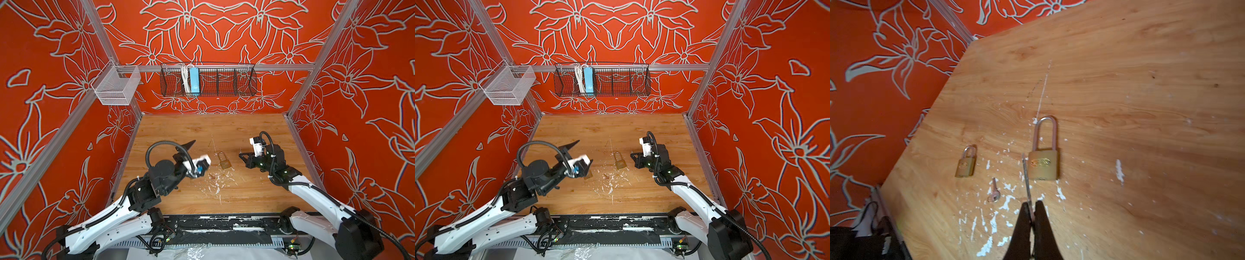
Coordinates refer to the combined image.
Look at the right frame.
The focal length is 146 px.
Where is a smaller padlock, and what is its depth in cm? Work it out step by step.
Location: (964, 166)
Edge pixels: (963, 177), (970, 145)
Size in the image = √((970 - 963)² + (177 - 145)²) = 33 px
Real size ≈ 7.7 cm
Depth = focal length · real size / size in the image = 146 · 7.7 / 33 = 34.1 cm
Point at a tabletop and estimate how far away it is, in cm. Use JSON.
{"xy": [1121, 90], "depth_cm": 25.1}
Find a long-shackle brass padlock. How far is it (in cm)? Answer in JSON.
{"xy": [1043, 165], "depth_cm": 24.5}
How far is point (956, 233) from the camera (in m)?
0.290
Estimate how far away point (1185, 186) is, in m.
0.165
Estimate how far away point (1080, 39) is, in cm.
35.7
